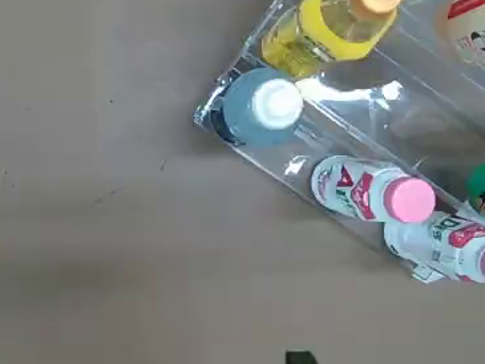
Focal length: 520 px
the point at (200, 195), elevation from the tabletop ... 0.0 inches.
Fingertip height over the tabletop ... 18.8 inches.
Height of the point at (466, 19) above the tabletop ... 9.3 inches.
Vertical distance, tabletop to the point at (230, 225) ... 0.0 inches.
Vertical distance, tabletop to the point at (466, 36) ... 9.1 inches.
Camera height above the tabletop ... 24.8 inches.
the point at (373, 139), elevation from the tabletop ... 3.0 inches.
